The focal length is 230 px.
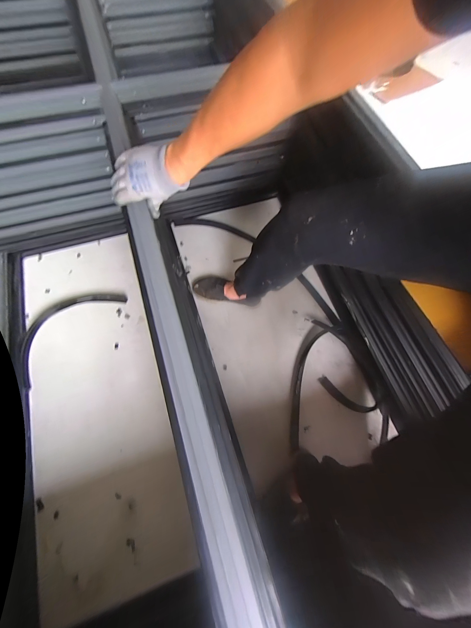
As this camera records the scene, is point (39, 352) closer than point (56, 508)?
No

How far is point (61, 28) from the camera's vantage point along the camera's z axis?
1068 millimetres

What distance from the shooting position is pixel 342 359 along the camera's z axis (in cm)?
84.6

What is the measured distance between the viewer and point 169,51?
122.4 cm

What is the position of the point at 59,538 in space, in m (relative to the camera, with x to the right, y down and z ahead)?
(-0.469, 0.598, 0.623)

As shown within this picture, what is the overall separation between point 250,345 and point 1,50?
1743mm

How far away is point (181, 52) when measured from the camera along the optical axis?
4.037 ft

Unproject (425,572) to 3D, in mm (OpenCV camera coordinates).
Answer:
(186, 254, 229)

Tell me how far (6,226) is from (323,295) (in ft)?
3.570

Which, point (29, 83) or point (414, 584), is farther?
point (29, 83)

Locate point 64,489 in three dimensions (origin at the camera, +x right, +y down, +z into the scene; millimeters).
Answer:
(-480, 493, 655)

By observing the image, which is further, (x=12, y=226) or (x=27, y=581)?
(x=12, y=226)

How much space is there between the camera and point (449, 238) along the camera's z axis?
0.329 metres

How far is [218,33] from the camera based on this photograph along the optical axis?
122.1cm

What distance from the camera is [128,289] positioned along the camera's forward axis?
886mm

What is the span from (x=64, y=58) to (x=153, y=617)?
216.1 cm

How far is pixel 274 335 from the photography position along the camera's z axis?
902 millimetres

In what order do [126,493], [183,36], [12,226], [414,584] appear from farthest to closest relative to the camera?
[183,36]
[12,226]
[126,493]
[414,584]

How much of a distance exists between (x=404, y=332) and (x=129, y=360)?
825 millimetres

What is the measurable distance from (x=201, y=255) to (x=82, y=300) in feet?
1.533

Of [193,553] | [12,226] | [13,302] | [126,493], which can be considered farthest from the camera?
[13,302]

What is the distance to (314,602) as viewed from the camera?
0.439 metres

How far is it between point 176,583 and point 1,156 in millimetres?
1200
